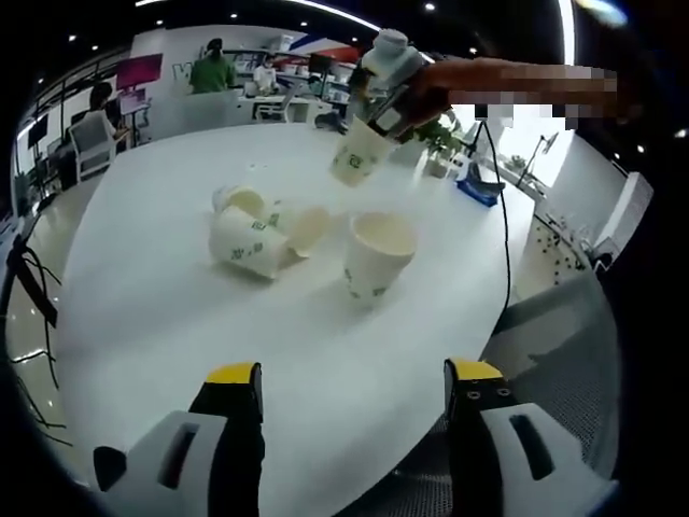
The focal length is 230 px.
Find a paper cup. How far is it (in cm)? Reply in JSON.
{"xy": [381, 239], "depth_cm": 24.8}
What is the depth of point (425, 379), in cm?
21.5
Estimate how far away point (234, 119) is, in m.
0.852
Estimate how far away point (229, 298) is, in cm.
23.4
